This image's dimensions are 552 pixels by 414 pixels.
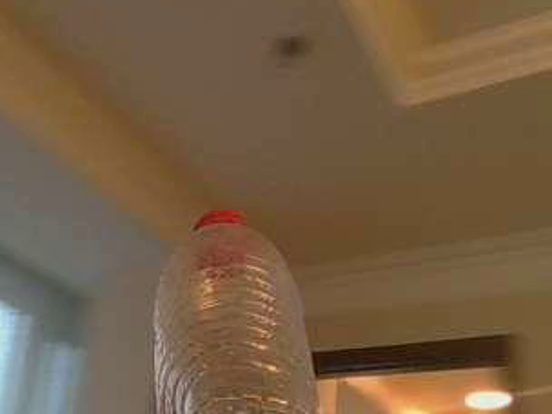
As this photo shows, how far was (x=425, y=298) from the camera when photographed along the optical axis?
8.942 ft

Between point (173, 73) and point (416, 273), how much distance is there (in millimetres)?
1275

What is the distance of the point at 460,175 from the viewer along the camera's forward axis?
2.34 m

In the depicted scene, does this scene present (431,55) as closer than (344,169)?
Yes

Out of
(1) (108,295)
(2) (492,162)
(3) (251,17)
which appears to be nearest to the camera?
(3) (251,17)

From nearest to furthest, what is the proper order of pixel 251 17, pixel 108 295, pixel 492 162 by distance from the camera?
1. pixel 251 17
2. pixel 492 162
3. pixel 108 295

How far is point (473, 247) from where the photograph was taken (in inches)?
105.99

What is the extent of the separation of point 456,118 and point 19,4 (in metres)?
1.22

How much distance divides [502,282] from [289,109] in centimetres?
106.4

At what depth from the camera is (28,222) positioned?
2.32 m

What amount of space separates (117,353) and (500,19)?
1.57m

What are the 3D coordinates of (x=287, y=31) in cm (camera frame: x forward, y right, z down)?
(184.2, 2.4, -42.7)

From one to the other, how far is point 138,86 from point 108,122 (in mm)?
194

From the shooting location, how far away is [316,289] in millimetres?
2967

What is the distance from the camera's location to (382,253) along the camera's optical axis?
2.81 m

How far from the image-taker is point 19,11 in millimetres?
1850

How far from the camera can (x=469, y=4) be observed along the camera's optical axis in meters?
1.92

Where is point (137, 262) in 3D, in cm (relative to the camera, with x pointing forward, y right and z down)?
(250.2, -49.6, 19.7)

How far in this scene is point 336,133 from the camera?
86.29 inches

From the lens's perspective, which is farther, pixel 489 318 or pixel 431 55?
pixel 489 318

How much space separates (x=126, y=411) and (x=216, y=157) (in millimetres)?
887

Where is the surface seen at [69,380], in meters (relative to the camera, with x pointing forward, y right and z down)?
(2.498, -0.755, 0.630)

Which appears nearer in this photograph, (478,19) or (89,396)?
(478,19)
